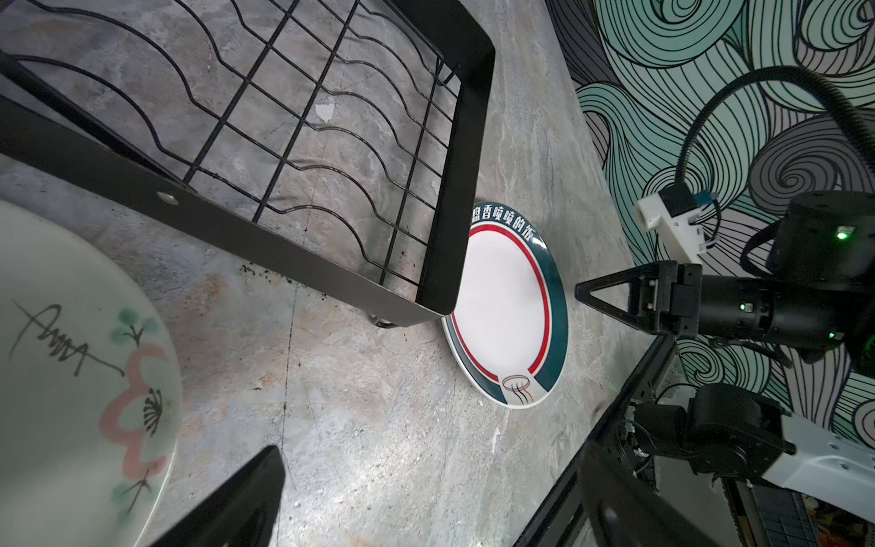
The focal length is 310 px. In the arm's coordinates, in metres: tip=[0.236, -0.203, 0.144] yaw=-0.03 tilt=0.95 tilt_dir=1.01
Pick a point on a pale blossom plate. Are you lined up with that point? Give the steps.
Pale blossom plate: pixel (71, 354)
Where the gripper would land if lowered straight down: (306, 420)
Offset right in the image ≈ -0.110 m
Offset up in the image ≈ 0.034 m
Image right, in the arm's axes = (cos(yaw), sin(yaw)) = (cos(-0.03), sin(-0.03)) = (1.000, -0.030)
Image up, in the arm's axes = (-sin(yaw), cos(yaw)) = (0.030, 1.000)
Move = offset right × image right + offset up × image up = -0.110 × (1.000, -0.030) + 0.034 × (0.030, 1.000) = (-0.109, 0.037) m
Goal = tip + move = (0.236, -0.203) + (-0.109, 0.037) = (0.127, -0.166) m
Length of the move = √((-0.109)² + 0.037²) = 0.115 m
Lined up (within 0.02 m)? 0.115 ≥ 0.02, so no
